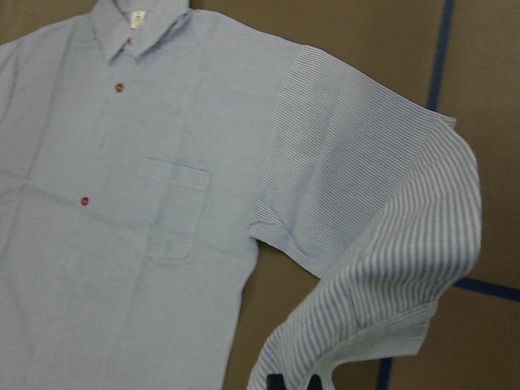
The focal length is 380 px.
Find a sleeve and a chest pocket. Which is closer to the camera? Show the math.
Sleeve: pixel (369, 194), depth: about 36.8 cm
Chest pocket: pixel (166, 191), depth: about 46.0 cm
Compare the depths: 36.8 < 46.0
Answer: sleeve
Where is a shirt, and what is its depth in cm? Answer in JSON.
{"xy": [171, 142], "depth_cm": 47.3}
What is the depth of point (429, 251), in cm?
20.2
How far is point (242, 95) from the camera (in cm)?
43.6
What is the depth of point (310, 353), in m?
0.191
